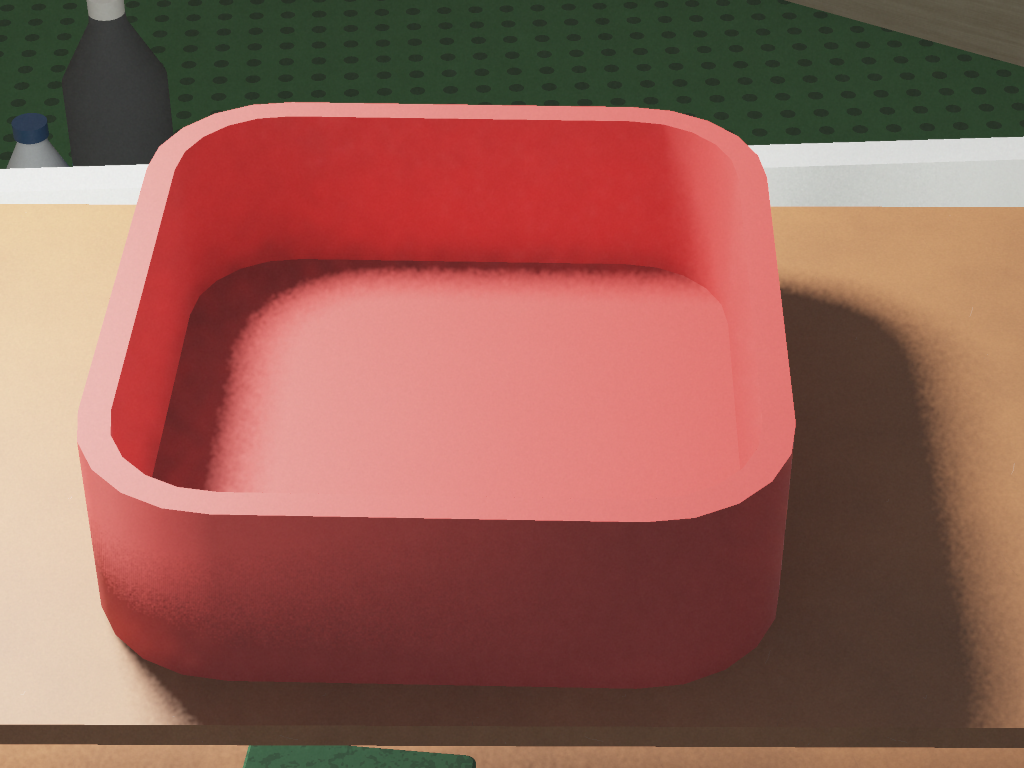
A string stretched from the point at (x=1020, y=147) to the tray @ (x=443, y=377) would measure 58.2 cm.
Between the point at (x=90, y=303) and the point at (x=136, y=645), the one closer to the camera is the point at (x=136, y=645).
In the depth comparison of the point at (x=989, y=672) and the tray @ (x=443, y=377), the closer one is the point at (x=989, y=672).
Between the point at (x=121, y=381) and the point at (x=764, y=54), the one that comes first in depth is the point at (x=121, y=381).
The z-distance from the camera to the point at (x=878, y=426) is 56.3 cm.
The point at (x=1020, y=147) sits 108.3 cm from the camera.
